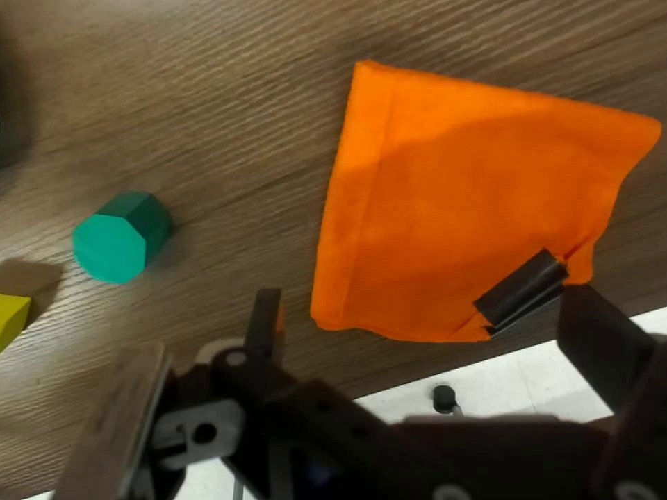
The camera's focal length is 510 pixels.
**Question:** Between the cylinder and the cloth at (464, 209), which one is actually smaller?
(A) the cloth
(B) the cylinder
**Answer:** B

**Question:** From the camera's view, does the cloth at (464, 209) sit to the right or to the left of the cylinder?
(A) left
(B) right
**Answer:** B

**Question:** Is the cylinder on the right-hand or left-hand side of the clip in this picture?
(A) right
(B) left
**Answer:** B

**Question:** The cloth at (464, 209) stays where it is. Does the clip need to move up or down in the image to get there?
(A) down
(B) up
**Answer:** B

